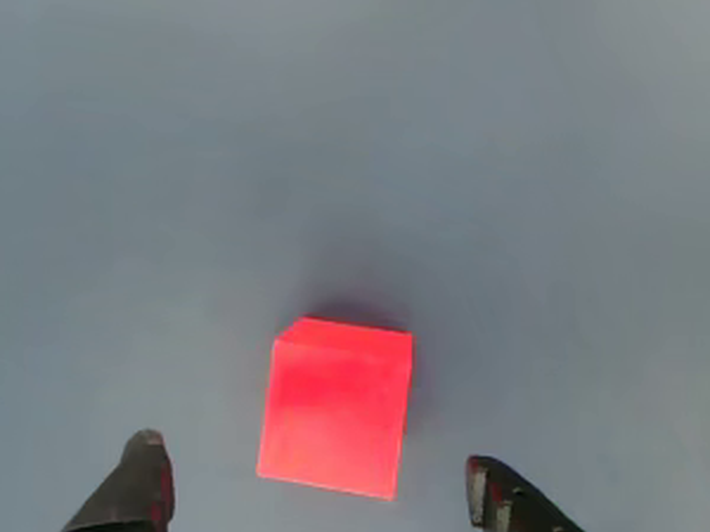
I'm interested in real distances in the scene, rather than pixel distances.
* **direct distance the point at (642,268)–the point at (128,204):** 156 mm
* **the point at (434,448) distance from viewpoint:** 180 mm
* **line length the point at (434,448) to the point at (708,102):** 131 mm
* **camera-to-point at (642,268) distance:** 174 mm
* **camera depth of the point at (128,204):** 178 mm
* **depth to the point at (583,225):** 173 mm
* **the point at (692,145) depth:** 170 mm
